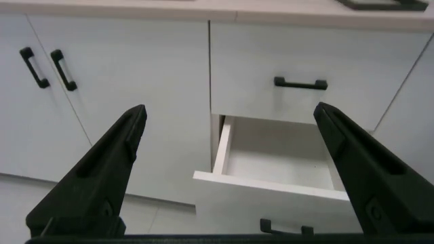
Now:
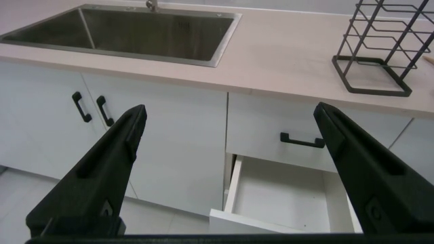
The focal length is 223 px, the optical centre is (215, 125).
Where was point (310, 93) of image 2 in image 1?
[307, 11]
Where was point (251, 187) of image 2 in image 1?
[243, 161]
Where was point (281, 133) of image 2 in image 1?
[275, 78]
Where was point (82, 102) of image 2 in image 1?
[35, 62]
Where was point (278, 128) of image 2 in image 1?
[271, 70]
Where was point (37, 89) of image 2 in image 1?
out of view
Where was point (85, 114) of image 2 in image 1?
[41, 78]
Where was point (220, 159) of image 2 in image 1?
[205, 123]
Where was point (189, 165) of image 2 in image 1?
[170, 135]
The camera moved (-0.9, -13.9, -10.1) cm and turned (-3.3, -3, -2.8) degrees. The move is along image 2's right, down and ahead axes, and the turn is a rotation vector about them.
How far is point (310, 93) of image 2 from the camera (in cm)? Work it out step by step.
In image 1: (307, 11)
Lens distortion: small
Corrected for the turn = (307, 11) rotated by (3.3, 3, 2.8) degrees = (330, -4)
Shift in y = -4 − 93 = -97 px
Pixels from centre = -4 − 125 = -129 px
Depth = (focal length × move down − pixels from centre × move ahead) ÷ shift = (223 × (-13.9) − (-129) × (-10.1)) ÷ (-97) = (-3099.7 − 1302.9) ÷ (-97) = -4402.6 ÷ (-97) = 45.4 cm
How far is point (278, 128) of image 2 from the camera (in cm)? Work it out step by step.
In image 1: (271, 70)
Lens distortion: small
Corrected for the turn = (271, 70) rotated by (3.3, 3, 2.8) degrees = (288, 58)
Shift in y = 58 − 128 = -70 px
Pixels from centre = 58 − 125 = -67 px
Depth = (focal length × move down − pixels from centre × move ahead) ÷ shift = (223 × (-13.9) − (-67) × (-10.1)) ÷ (-70) = (-3099.7 − 676.7) ÷ (-70) = -3776.4 ÷ (-70) = 53.9 cm
